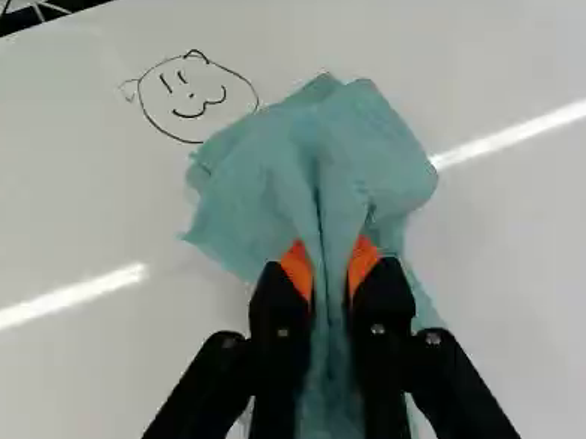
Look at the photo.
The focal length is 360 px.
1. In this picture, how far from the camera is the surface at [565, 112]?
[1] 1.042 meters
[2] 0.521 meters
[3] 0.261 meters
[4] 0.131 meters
3
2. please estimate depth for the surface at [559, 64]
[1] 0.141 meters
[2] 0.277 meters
2
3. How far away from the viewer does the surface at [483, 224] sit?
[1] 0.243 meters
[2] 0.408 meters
1
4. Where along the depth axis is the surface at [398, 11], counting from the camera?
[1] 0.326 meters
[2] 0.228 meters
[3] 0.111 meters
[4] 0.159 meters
1
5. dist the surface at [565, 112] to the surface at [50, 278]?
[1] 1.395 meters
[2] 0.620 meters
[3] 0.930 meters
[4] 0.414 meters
4
